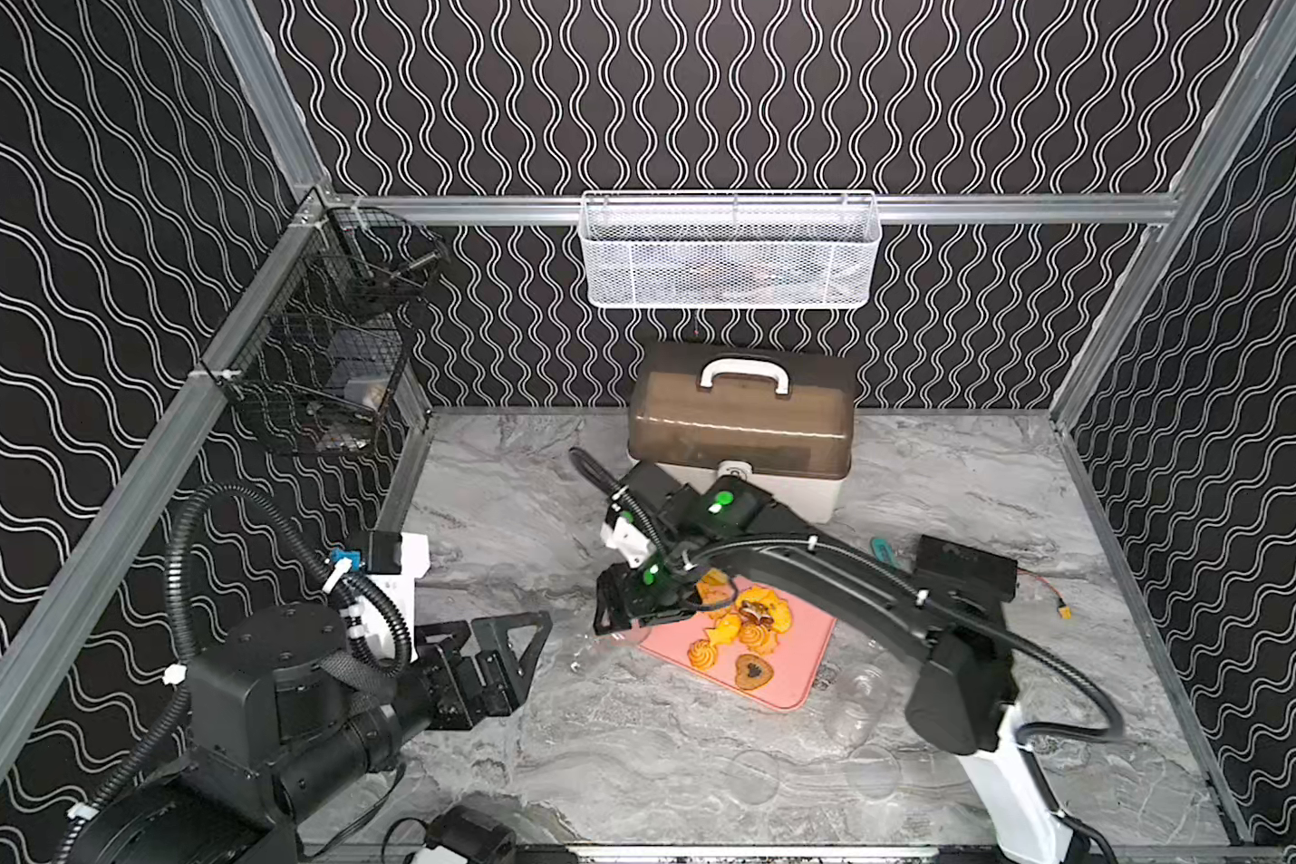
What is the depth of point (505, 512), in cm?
110.1
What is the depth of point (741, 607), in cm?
94.9
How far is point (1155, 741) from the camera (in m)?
0.861
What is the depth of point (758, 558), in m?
0.570
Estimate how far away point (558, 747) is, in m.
0.860
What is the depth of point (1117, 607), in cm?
98.4
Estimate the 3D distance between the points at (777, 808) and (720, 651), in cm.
21.0
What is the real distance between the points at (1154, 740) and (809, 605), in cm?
60.8
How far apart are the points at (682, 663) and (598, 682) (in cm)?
11.7
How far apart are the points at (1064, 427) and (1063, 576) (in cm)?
37.0
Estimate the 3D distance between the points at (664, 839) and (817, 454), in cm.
55.9
